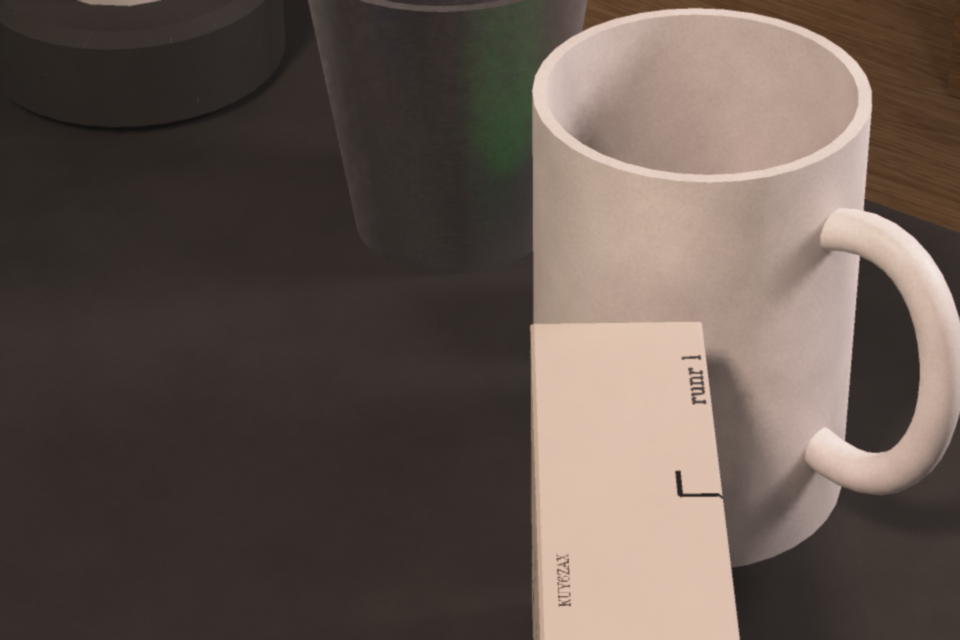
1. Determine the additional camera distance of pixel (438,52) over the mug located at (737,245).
106 millimetres
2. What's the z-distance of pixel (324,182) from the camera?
792 millimetres
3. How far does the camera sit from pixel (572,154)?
596 millimetres
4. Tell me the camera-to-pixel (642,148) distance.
663 millimetres
